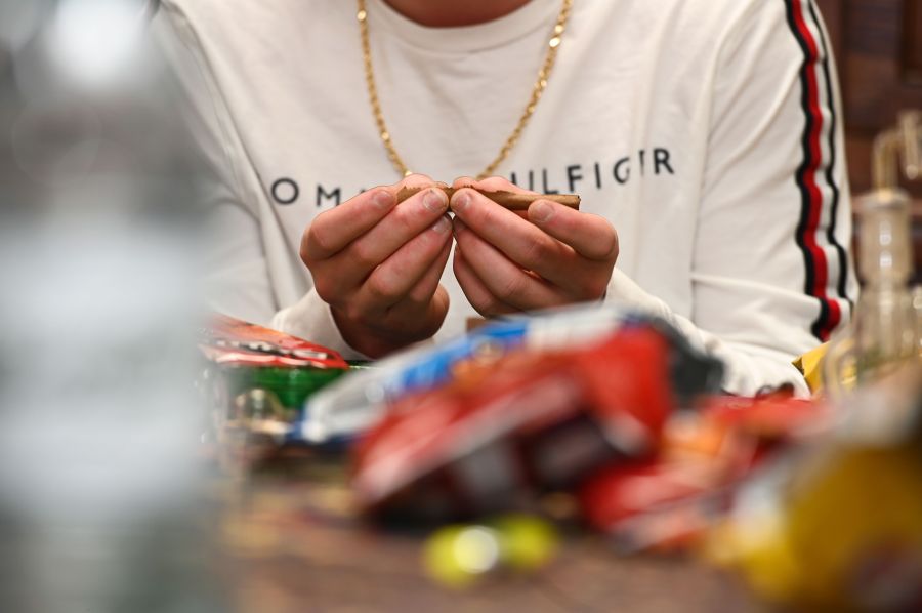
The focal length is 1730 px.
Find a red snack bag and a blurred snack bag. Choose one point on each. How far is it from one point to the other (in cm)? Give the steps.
Red snack bag: at (515, 430), depth ≈ 76.1 cm
Blurred snack bag: at (467, 351), depth ≈ 85.5 cm
Gap in the image plane ≈ 3.8 cm
Depth gap = 85.5 − 76.1 = 9.4 cm
Straight-line distance = √(gap in the image plane² + depth gap²) = √(3.8² + 9.4²) = 10.1 cm
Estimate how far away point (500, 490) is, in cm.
76.6
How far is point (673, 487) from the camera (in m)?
0.772
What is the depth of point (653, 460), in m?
0.785
